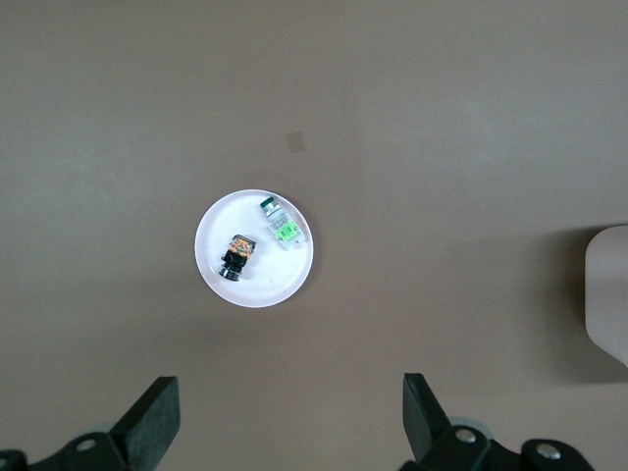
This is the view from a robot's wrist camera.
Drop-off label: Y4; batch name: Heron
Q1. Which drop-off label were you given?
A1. Y4

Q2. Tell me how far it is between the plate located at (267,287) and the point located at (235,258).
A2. About 71 millimeters, straight-line.

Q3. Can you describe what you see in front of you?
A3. Two small objects, one clear and green and the other black and orange, sit on a round white plate on a plain greyish-brown surface, with dark gripper parts at the bottom and part of a pale object at the right edge.

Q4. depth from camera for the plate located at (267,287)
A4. About 610 millimeters from the camera.

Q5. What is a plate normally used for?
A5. Serving or holding food

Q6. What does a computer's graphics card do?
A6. It processes the images that a computer shows on its screen.

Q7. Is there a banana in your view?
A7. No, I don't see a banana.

